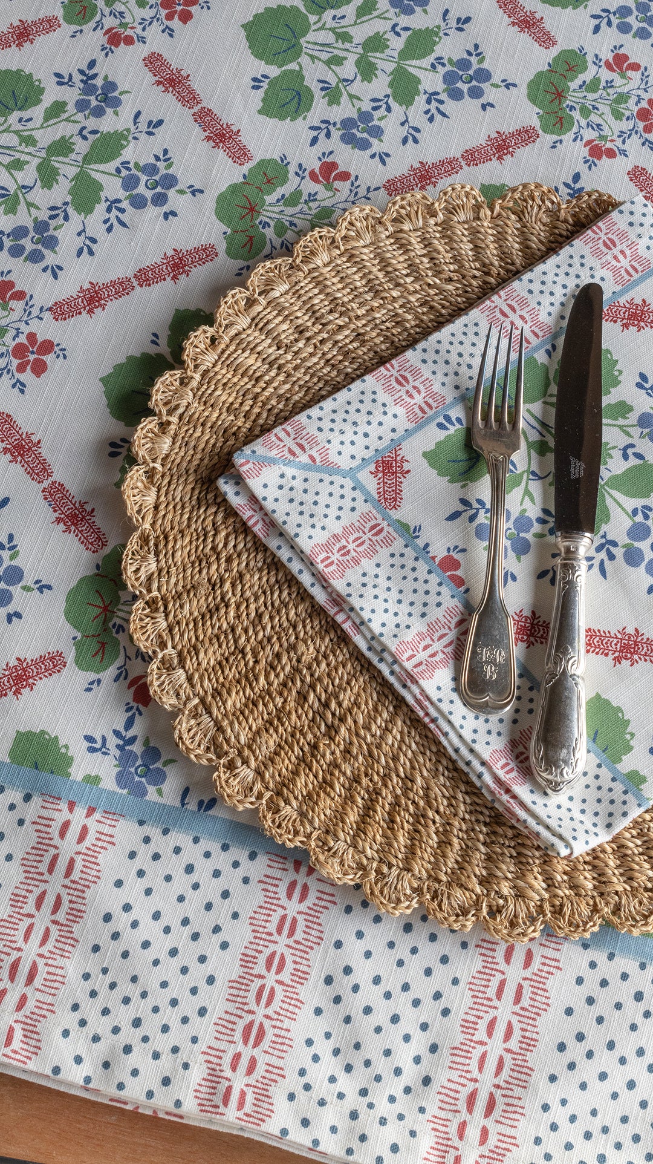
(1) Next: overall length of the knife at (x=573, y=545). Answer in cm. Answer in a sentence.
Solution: From one end to the other, the knife at (x=573, y=545) is roughly 25.1 centimetres.
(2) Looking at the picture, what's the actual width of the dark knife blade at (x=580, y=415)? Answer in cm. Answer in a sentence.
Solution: The dark knife blade at (x=580, y=415) is roughly 2.3 centimetres across.
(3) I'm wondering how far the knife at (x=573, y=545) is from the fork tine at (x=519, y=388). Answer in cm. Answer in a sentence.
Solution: Going straight from the fork tine at (x=519, y=388) to the knife at (x=573, y=545) covers 8.6 centimetres.
